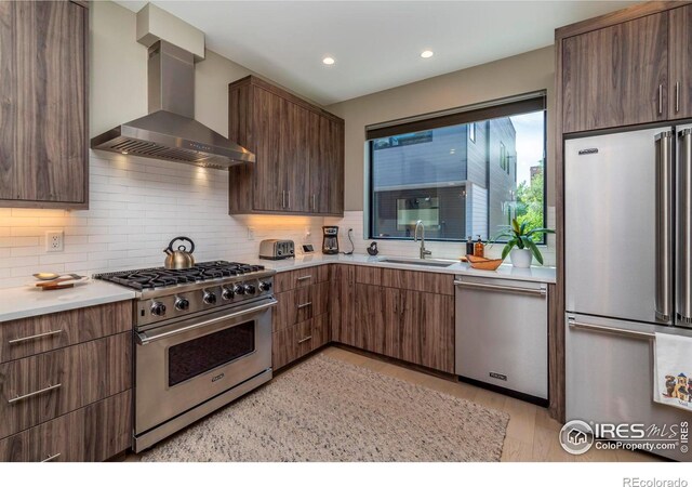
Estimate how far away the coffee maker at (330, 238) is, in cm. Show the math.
Edge pixels: (330, 225), (330, 254)
Actual span ≈ 34.8 cm
Span in pixels = 254 − 225 = 29 px
Focal length ≈ 320 px
Distance from the camera = focal length × actual span ÷ span in pixels = 320 × 34.8 ÷ 29 = 384.0 cm
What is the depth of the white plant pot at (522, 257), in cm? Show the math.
Edge pixels: (509, 257), (532, 257)
Actual span ≈ 18.7 cm
Span in pixels = 532 − 509 = 23 px
Distance from the camera = focal length × actual span ÷ span in pixels = 320 × 18.7 ÷ 23 = 260.2 cm
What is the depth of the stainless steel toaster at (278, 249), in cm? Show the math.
Edge pixels: (258, 249), (294, 249)
Actual span ≈ 35.5 cm
Span in pixels = 294 − 258 = 36 px
Distance from the camera = focal length × actual span ÷ span in pixels = 320 × 35.5 ÷ 36 = 315.6 cm
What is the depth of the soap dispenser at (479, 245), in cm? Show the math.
Edge pixels: (479, 234), (479, 257)
Actual span ≈ 20.7 cm
Span in pixels = 257 − 234 = 23 px
Distance from the camera = focal length × actual span ÷ span in pixels = 320 × 20.7 ÷ 23 = 288.0 cm
